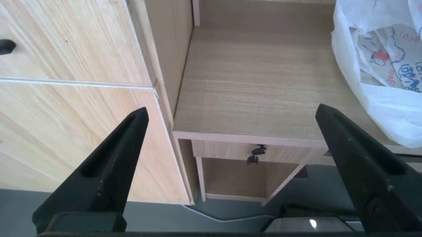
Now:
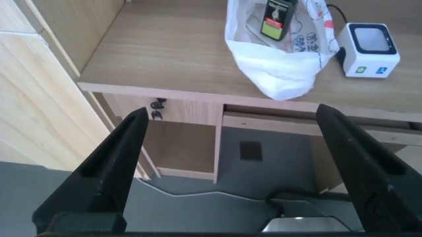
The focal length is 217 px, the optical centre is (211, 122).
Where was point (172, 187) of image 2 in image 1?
[218, 212]
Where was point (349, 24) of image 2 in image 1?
out of view
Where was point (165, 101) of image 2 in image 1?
[266, 146]
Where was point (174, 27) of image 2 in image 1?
[258, 57]
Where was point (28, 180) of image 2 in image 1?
hidden
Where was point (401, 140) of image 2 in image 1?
out of view
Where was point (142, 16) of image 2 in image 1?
[217, 44]
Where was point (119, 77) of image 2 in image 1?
[219, 123]
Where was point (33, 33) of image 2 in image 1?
[148, 86]
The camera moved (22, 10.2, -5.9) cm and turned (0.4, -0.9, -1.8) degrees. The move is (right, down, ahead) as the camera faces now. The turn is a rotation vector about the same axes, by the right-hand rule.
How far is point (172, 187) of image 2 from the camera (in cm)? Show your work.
In image 1: (218, 212)
Lens distortion: small
Corrected for the turn = (218, 212) rotated by (-0.4, 0.9, 1.8) degrees = (219, 214)
Shift in x = 219 - 172 = 47 px
Pixels from centre = 219 - 211 = 8 px
Depth = (focal length * move right - pixels from centre * move ahead) / shift = (217 * 22 - 8 * (-5.9)) / 47 = (4774 - (-47.2)) / 47 = 4821.2 / 47 = 102.6 cm
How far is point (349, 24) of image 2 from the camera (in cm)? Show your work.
In image 1: out of view, so can't triangulate
Estimated depth ≈ 47.7 cm
